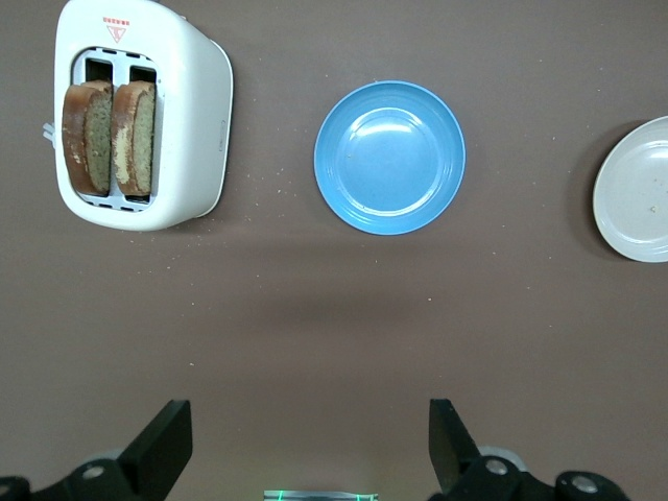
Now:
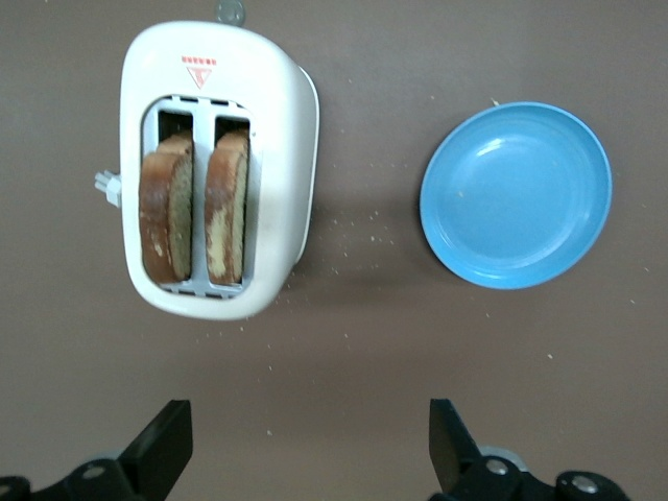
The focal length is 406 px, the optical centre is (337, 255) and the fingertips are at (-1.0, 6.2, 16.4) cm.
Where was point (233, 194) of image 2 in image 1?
[134, 117]
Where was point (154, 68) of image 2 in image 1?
[82, 24]
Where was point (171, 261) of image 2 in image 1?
[88, 170]
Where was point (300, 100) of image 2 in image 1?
[199, 60]
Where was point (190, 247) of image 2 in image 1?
[108, 169]
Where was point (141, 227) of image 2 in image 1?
[63, 139]
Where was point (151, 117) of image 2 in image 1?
[80, 63]
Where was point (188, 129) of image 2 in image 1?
[110, 77]
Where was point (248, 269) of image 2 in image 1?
[155, 188]
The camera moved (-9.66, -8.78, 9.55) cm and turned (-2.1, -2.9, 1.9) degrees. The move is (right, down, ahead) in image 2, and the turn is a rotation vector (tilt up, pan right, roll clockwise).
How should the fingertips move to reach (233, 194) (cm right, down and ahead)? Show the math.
In image 1: (134, 117)
Lens distortion: small
Without the rotation = (134, 117) rotated by (2.1, 2.9, -1.9) degrees = (152, 110)
Disparity in y = 110 - 194 = -84 px
Pixels from centre = 110 - 255 = -145 px
Depth = (focal length · move down - pixels from centre · move ahead) / disparity = (406 · (-8.78) - (-145) · 9.55) / (-84) = (-3564.68 - (-1384.75)) / (-84) = -2179.93 / (-84) = 26.0 cm
Right of the camera = (x - centre x) · depth / focal length = (233 - 337) · 26.0 / 406 = -6.7 cm
Down from the camera = (y - centre y) · depth / focal length = (194 - 255) · 26.0 / 406 = -3.9 cm
From the fingertips = (right, down, depth) - fingertips = (-6.7, -3.9, 26.0) - (-1.0, 6.2, 16.4) = (-5.7, -10.1, 9.6) cm
Is that point where the fingertips would close? no
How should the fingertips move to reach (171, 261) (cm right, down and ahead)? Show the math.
In image 1: (88, 170)
Lens distortion: small
Without the rotation = (88, 170) rotated by (2.1, 2.9, -1.9) degrees = (111, 165)
Disparity in y = 165 - 261 = -96 px
Pixels from centre = 165 - 255 = -90 px
Depth = (focal length · move down - pixels from centre · move ahead) / disparity = (406 · (-8.78) - (-90) · 9.55) / (-96) = (-3564.68 - (-859.5)) / (-96) = -2705.18 / (-96) = 28.2 cm
Right of the camera = (x - centre x) · depth / focal length = (171 - 337) · 28.2 / 406 = -11.5 cm
Down from the camera = (y - centre y) · depth / focal length = (261 - 255) · 28.2 / 406 = 0.4 cm
From the fingertips = (right, down, depth) - fingertips = (-11.5, 0.4, 28.2) - (-1.0, 6.2, 16.4) = (-10.5, -5.8, 11.8) cm
Is that point where the fingertips would close? no
